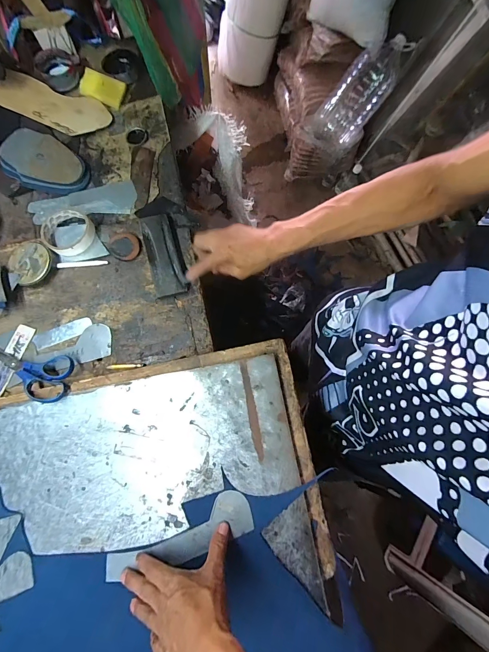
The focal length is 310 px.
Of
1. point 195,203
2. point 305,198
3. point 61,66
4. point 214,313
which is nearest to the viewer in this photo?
point 61,66

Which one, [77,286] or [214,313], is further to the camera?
[214,313]

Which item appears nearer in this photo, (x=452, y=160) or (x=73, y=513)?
(x=452, y=160)

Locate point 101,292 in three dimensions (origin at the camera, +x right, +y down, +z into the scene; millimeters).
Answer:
(-249, -61, 521)

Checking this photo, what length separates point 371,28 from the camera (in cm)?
109.1

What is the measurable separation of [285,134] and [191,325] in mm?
1521

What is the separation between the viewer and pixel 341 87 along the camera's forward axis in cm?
116.3

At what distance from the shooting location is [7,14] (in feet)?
1.798

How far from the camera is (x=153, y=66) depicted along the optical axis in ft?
1.845

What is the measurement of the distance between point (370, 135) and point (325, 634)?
1.594 meters

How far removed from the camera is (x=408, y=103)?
119.6 cm

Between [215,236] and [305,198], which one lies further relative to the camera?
[305,198]

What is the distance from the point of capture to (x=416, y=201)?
37.9 centimetres

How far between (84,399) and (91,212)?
348 mm

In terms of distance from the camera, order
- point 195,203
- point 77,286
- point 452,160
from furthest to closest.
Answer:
point 195,203 > point 77,286 > point 452,160

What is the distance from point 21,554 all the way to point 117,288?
15.59 inches

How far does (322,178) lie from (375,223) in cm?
119.0

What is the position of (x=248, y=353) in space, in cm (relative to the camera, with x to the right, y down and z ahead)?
(0.6, 3.9, 46.6)

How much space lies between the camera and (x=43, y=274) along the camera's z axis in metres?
0.504

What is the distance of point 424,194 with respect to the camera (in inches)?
14.56

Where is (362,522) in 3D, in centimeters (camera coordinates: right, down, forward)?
(46.7, 77.2, 130.6)

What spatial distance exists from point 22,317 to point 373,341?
55.1 centimetres

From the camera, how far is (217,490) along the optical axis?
44.6 centimetres
